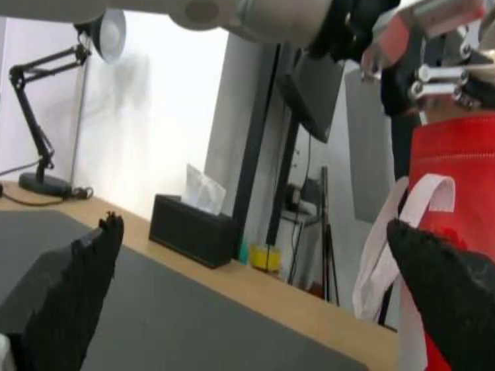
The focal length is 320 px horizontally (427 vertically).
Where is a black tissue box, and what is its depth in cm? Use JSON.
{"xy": [201, 235], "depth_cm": 80.4}
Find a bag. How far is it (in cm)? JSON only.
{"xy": [477, 167], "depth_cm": 24.3}
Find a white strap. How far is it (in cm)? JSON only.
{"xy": [433, 192], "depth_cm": 25.5}
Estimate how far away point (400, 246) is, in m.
0.120
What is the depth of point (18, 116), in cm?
124.3
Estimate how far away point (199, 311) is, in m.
0.541
